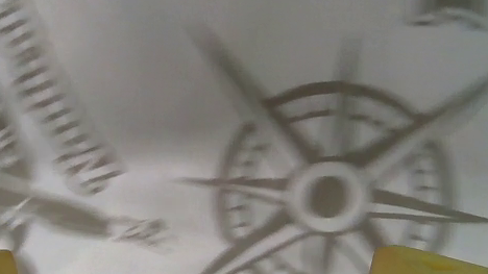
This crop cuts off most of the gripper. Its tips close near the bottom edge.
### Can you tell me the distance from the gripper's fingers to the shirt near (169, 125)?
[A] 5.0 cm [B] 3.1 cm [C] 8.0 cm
[A] 5.0 cm

